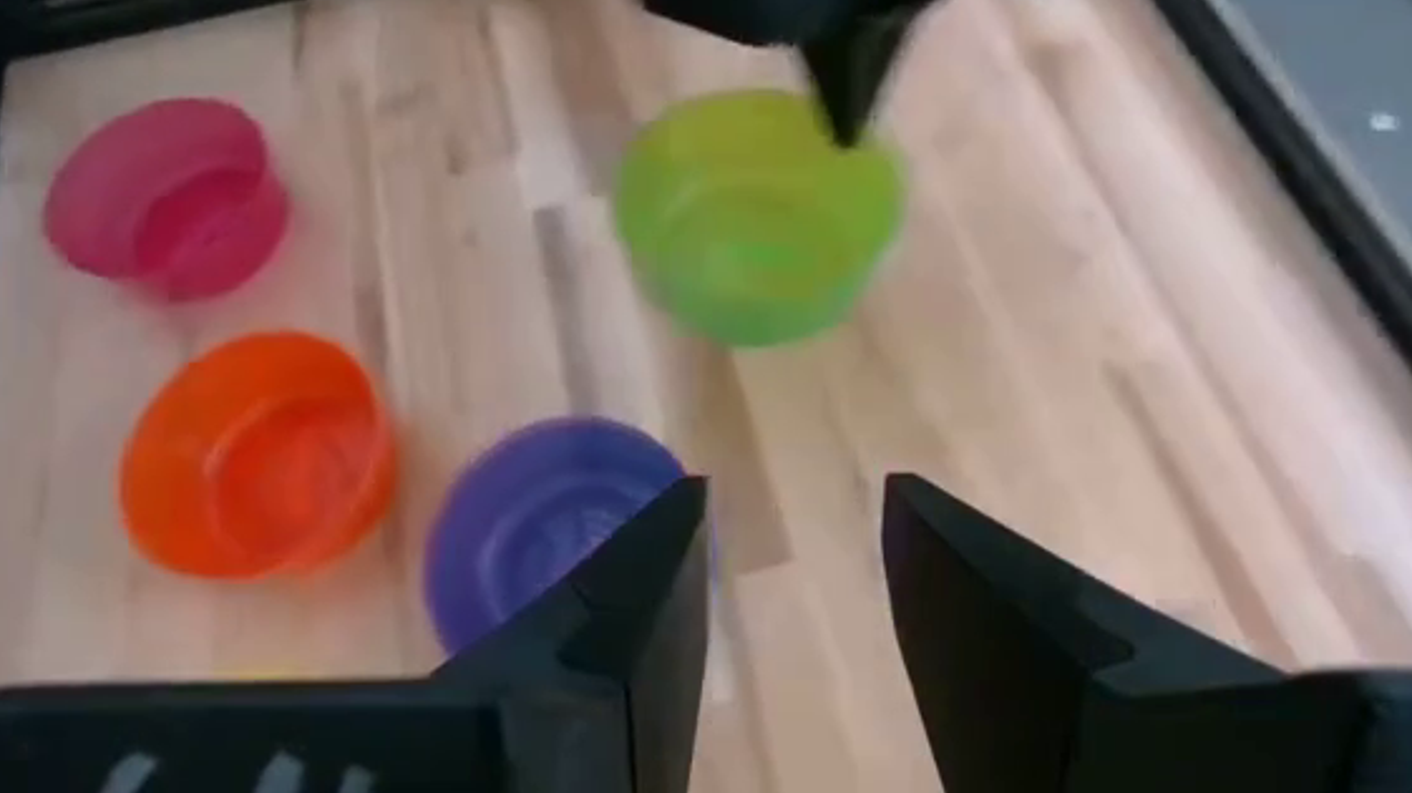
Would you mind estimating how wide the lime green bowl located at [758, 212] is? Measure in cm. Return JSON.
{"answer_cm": 11.3}
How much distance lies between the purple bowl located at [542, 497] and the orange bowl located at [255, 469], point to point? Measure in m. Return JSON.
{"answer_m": 0.154}
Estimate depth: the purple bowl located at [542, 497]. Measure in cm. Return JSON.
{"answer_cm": 38.0}
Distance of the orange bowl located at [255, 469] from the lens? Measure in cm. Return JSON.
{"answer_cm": 40.8}
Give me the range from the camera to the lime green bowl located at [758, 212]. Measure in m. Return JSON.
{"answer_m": 0.367}
